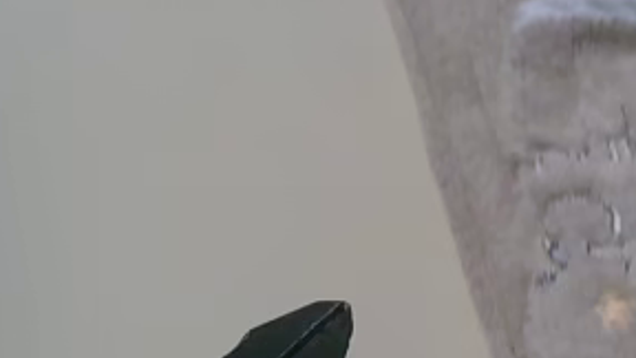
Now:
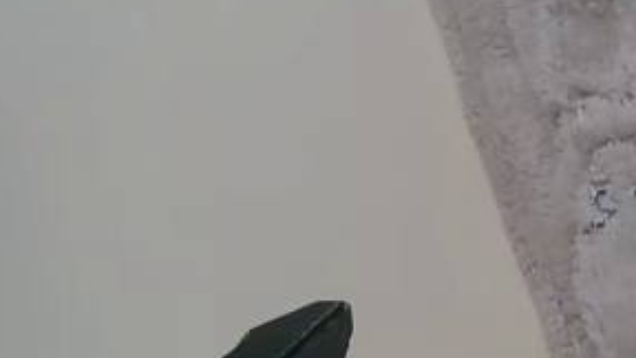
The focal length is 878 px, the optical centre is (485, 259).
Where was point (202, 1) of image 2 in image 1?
[178, 39]
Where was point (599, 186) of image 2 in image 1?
[553, 239]
